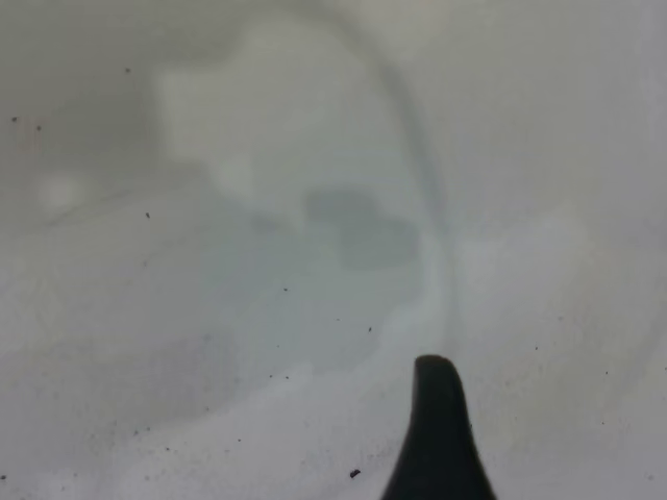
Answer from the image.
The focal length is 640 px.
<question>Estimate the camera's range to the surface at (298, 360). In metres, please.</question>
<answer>The camera is 0.198 m from the surface at (298, 360).</answer>
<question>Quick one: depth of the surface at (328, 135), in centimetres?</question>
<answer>That's 18.0 cm.</answer>
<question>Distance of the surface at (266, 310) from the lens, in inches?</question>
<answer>Close to 7.4 in.</answer>
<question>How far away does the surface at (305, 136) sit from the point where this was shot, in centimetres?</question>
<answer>It's roughly 17.7 cm from the lens.</answer>
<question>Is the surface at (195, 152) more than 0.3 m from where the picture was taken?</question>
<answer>No.</answer>
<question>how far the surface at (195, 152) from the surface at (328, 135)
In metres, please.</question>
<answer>Around 0.038 m.</answer>
